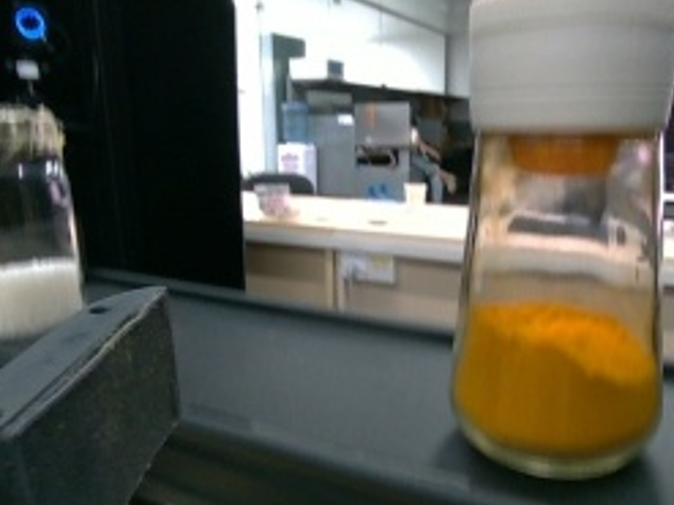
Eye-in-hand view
Query: Say the depth of point 331,165.
Result: Approximately 196.2 inches.
Query: Which one is farther, camera-wise: point 525,402 or the white-powder jar seen at 4,222?
Result: The white-powder jar seen at 4,222.
Query: What's the distance to the orange jar seen at 563,230 from the camera position?
Result: Approximately 5.8 inches.
Query: depth from camera for point 206,156
Result: Approximately 51.7 inches.
